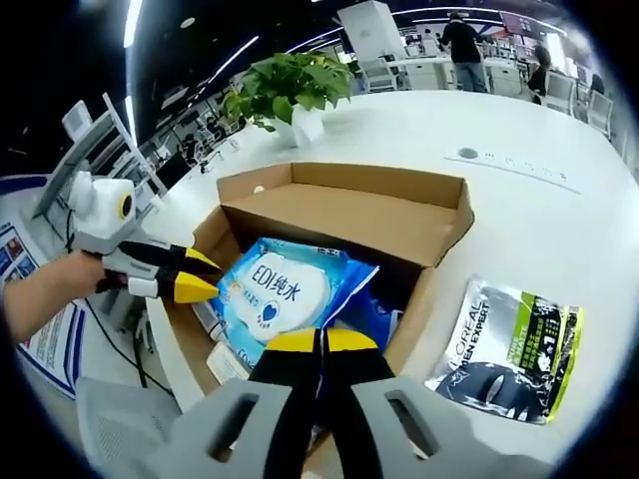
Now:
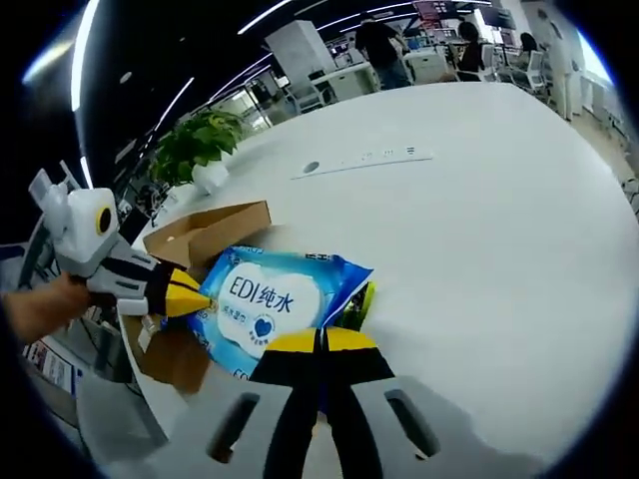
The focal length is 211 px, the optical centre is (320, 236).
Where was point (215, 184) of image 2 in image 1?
[307, 136]
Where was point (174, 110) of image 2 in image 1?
[232, 65]
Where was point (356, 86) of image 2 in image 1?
[434, 79]
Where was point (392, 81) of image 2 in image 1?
[471, 83]
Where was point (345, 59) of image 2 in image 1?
[418, 49]
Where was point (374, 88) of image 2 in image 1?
[448, 85]
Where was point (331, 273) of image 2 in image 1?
moved
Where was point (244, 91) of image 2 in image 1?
hidden
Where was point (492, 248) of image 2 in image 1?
out of view
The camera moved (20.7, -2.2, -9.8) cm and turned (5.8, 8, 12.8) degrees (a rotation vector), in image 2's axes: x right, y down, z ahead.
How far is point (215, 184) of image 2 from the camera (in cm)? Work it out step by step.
In image 1: (307, 136)
Lens distortion: too large to triangulate
Depth by eye ≈ 67.7 cm
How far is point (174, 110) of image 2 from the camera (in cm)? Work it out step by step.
In image 1: (232, 65)
Lens distortion: too large to triangulate
Depth by eye ≈ 424.3 cm
